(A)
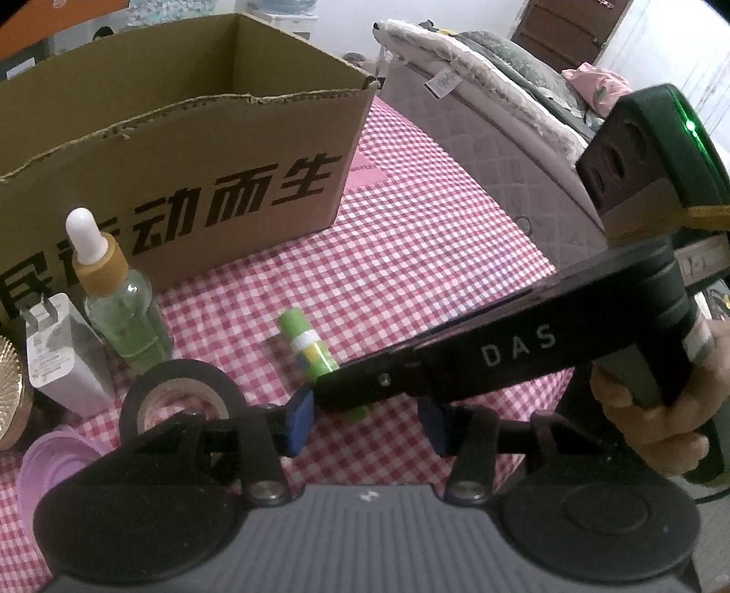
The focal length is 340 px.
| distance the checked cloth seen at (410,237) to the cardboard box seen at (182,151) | 16.8 cm. |
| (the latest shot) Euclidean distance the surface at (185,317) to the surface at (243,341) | 3.6 cm. |
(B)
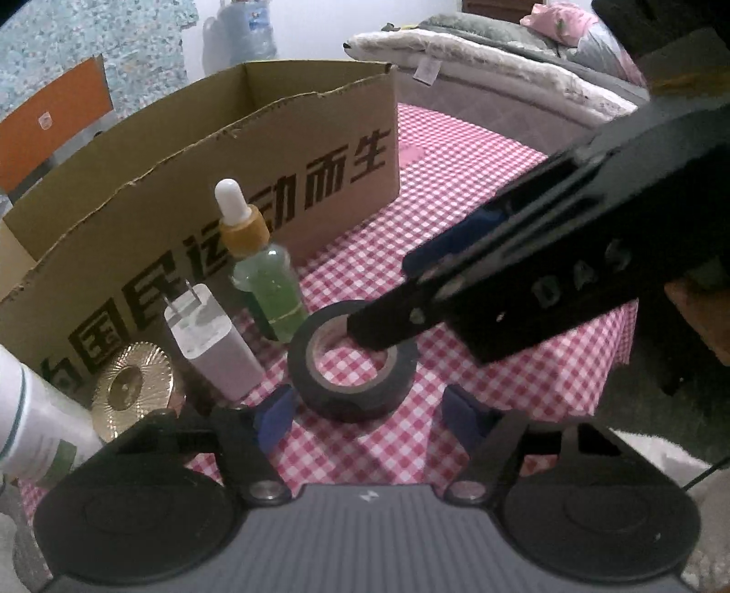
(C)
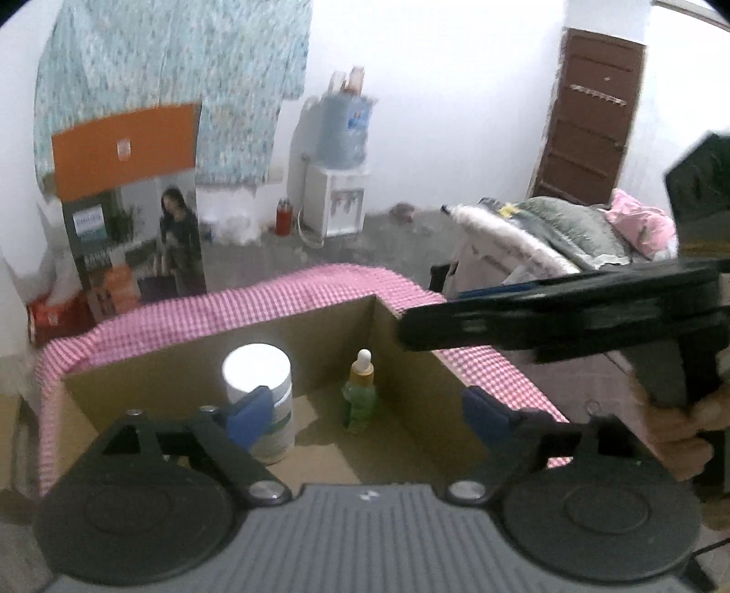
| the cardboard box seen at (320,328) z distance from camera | 31.3 cm. |
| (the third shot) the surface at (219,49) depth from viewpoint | 106.6 cm. |
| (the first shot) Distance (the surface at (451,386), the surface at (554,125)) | 51.5 cm. |
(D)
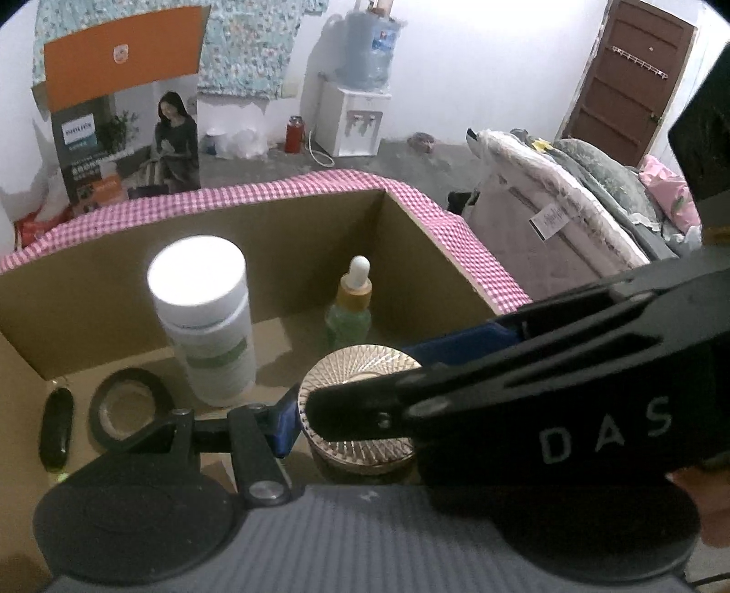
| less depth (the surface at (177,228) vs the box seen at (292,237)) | The surface at (177,228). |
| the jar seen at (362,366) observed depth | 13.9 cm. |
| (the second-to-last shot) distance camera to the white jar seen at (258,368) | 23.7 cm. |
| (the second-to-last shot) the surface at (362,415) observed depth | 31.3 cm. |
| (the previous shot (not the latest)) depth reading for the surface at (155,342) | 36.5 cm. |
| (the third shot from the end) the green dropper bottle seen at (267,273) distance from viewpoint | 15.1 cm. |
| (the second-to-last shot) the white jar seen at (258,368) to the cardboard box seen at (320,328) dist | 8.7 cm. |
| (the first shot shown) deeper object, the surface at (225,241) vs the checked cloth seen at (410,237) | The checked cloth seen at (410,237). |
